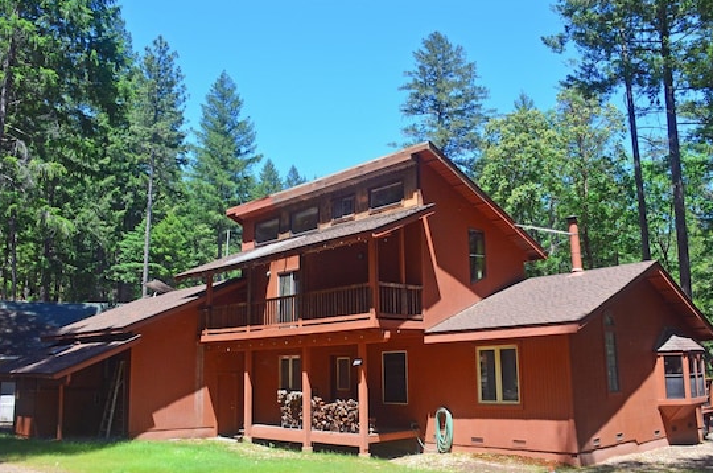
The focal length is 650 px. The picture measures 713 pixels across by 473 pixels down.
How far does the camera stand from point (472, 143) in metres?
41.6

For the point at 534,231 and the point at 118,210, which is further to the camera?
the point at 118,210

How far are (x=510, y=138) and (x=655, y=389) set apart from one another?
1815cm

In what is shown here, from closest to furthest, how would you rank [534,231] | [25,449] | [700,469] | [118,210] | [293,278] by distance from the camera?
1. [700,469]
2. [25,449]
3. [293,278]
4. [534,231]
5. [118,210]

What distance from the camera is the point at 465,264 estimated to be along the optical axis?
61.3 ft

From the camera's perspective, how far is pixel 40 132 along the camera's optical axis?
2669 cm

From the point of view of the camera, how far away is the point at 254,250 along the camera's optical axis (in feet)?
73.1

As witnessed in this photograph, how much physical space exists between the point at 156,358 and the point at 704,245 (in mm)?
29369

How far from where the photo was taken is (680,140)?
30330 mm

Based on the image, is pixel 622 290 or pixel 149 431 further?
pixel 149 431

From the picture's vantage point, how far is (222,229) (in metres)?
54.0

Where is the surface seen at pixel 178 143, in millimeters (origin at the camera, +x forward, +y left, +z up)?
(50547, 13815, 7251)

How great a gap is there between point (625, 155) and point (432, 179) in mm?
18592

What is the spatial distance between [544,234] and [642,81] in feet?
42.3

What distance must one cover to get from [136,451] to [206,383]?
179 inches

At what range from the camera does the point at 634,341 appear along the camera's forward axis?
16.6m

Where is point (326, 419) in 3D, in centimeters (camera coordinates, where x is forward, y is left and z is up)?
(1751, 79, -490)

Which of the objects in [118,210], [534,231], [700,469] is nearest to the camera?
[700,469]

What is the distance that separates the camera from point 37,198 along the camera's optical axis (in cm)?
2505

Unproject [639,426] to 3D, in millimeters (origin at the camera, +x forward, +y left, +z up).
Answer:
(16240, -7098, -4746)

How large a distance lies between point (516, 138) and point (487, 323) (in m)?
18.7

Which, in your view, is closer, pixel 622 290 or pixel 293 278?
pixel 622 290

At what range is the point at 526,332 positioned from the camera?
47.8ft
